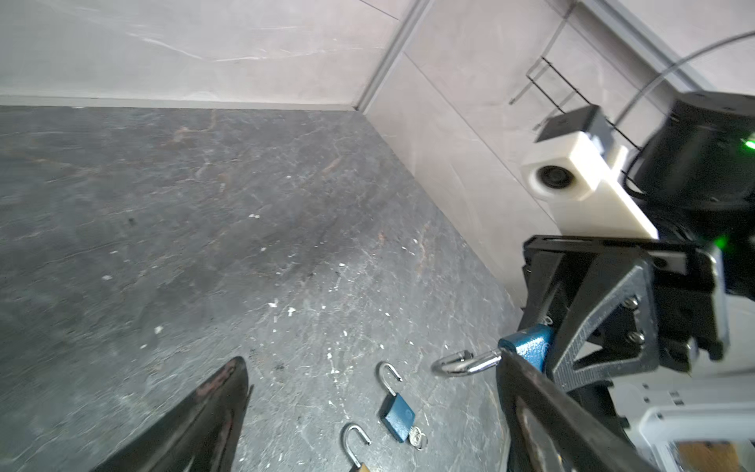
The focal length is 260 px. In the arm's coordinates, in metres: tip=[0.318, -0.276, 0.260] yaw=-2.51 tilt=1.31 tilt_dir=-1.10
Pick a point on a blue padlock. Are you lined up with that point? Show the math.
Blue padlock: at (396, 415)
Where the gripper would land if lowered straight down: (238, 462)
Offset right in the image ≈ 0.171 m
Offset up in the image ≈ 0.049 m
Image right, in the arm's axes = (cos(yaw), sin(yaw)) = (cos(-2.51), sin(-2.51)) = (-0.807, -0.590)
Image up, in the arm's axes = (-sin(yaw), cos(yaw)) = (0.590, -0.807)
Move = offset right * image right + offset up * image up = 0.171 * (-0.807, -0.590) + 0.049 * (0.590, -0.807) = (-0.109, -0.140) m
Target = tip + move = (0.318, -0.276) + (-0.109, -0.140) = (0.209, -0.416) m
Distance to move = sqrt((-0.109)^2 + (-0.140)^2) = 0.177 m
Lined up (within 0.02 m)? 0.177 >= 0.02, so no
